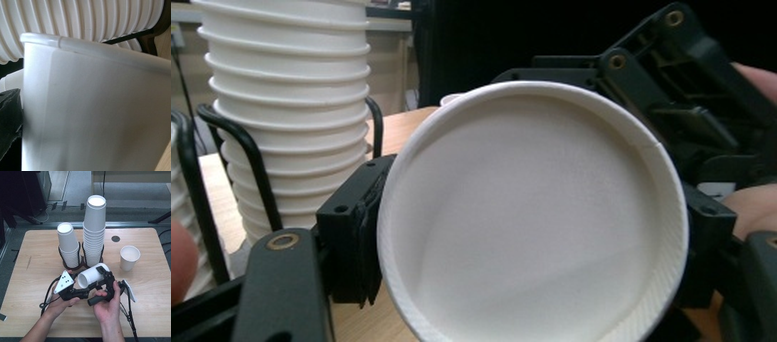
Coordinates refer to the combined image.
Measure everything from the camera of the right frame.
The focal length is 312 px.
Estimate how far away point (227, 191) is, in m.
0.317
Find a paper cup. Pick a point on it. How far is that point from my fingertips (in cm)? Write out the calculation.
Where the fingertips would meet: at (500, 191), depth ≈ 11.4 cm
Paper cup: at (531, 214), depth ≈ 8.2 cm
Forward = object depth − fingertip depth = 8.2 − 11.4 = -3.2 cm
Right of the fingertips ≈ 0.6 cm
Down from the fingertips ≈ 0.4 cm
Straight-line distance = √(forward² + right² + down²) = √((-3.2)² + 0.6² + 0.4²) = 3.3 cm
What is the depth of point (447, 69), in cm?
140.4
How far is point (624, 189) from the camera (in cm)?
8.1
